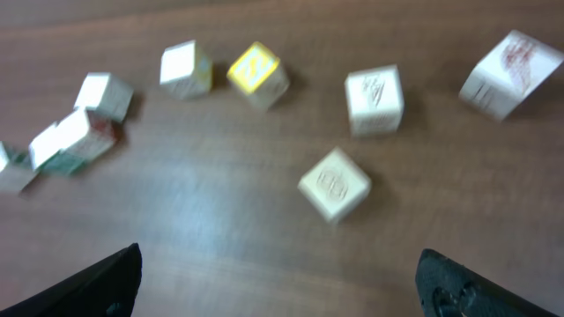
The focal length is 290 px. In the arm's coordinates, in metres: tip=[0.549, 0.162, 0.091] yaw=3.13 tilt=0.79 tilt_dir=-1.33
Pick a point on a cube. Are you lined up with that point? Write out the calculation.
Cube: pixel (522, 62)
Where the gripper would land, going straight down: (317, 259)
Error right in the image ≈ 0.123 m
Error up in the image ≈ 0.105 m
Image right, in the arm's axes = (cos(yaw), sin(yaw)) = (cos(3.13), sin(3.13)) = (-1.000, 0.012)
Image up, in the arm's axes = (-sin(yaw), cos(yaw)) = (-0.012, -1.000)
Move = error right × image right + error up × image up = 0.123 × (-1.000, 0.012) + 0.105 × (-0.012, -1.000) = (-0.124, -0.104) m
Goal = tip + move = (0.549, 0.162) + (-0.124, -0.104) = (0.425, 0.058) m
Length of the move = √((-0.124)² + (-0.104)²) = 0.162 m
Lined up (within 0.02 m)? 0.162 ≥ 0.02, so no
